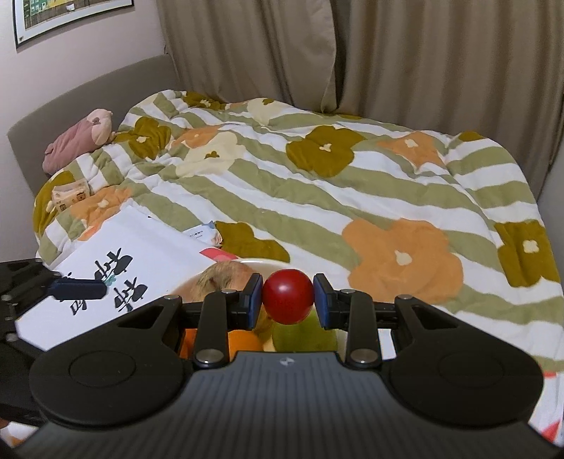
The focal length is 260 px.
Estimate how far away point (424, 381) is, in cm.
4.3
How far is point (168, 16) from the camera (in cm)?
117.0
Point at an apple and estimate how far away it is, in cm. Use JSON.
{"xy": [226, 279], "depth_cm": 21.5}
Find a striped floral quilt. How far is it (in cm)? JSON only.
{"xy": [317, 170], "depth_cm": 78.6}
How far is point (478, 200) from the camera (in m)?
0.646
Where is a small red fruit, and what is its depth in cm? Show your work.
Location: (288, 296)
Edge pixels: (288, 268), (288, 324)
Apparent size = 324 - 268 = 56 px
Real size: about 3.0 cm
Distance from the camera = focal length * real size / apparent size = 260 * 3.0 / 56 = 13.9 cm
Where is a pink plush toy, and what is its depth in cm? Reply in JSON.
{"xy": [77, 141], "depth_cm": 84.2}
